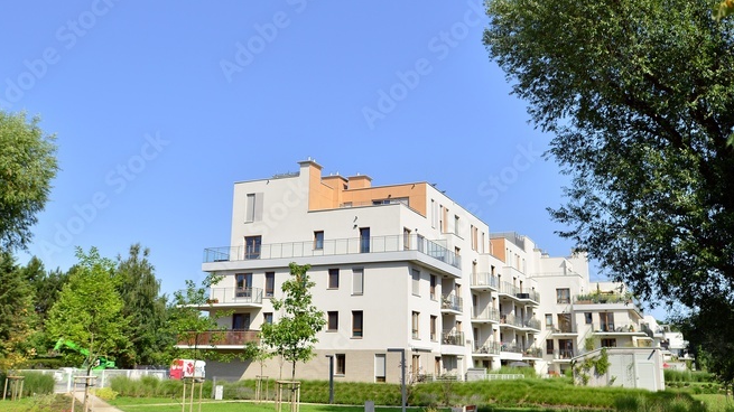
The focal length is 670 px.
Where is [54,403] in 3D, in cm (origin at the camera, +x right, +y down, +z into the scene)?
(-1113, 703, 2368)

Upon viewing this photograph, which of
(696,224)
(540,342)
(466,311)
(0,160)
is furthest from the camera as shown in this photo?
(540,342)

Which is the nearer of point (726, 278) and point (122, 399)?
point (726, 278)

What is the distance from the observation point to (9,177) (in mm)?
28128

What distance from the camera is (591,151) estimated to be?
18848 millimetres

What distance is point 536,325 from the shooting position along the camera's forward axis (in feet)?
209

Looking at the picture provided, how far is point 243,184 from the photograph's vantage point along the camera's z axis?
47943 mm

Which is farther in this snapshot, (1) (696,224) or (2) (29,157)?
(2) (29,157)

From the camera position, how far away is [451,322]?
4851 cm

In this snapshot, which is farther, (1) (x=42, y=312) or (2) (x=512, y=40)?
(1) (x=42, y=312)

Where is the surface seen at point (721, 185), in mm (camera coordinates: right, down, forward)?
(8104, -483, 15477)

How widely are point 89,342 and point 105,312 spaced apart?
89 cm

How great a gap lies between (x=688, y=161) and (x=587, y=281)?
225 feet

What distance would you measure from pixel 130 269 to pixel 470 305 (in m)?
30.6

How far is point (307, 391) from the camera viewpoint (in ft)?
123

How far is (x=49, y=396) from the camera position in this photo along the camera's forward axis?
2468cm

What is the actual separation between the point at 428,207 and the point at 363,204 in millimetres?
4681

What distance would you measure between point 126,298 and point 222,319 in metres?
15.0

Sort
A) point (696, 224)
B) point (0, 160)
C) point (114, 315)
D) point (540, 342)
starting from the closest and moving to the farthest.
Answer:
point (696, 224) < point (114, 315) < point (0, 160) < point (540, 342)

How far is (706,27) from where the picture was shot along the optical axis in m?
15.7

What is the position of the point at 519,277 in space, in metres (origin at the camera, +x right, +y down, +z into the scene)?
(13.92, 6.48, 61.66)

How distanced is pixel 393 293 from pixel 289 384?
21295 millimetres

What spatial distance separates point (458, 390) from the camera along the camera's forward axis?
33667mm
